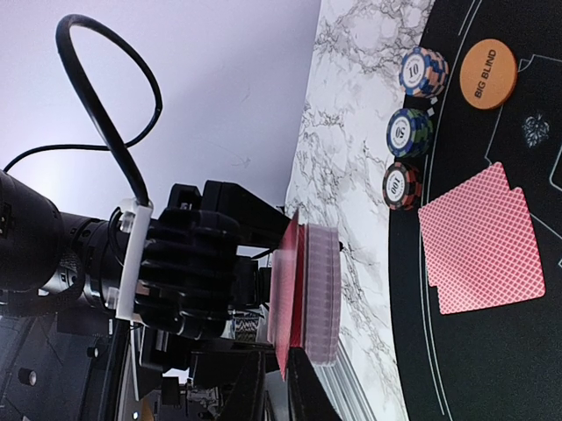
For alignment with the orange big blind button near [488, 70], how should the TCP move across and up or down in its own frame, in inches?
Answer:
Right by 5.4 inches / up by 4.1 inches.
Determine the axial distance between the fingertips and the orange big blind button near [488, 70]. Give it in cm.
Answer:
About 10.8 centimeters.
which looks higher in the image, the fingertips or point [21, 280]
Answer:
Point [21, 280].
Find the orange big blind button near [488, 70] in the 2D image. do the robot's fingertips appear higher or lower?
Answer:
Lower.
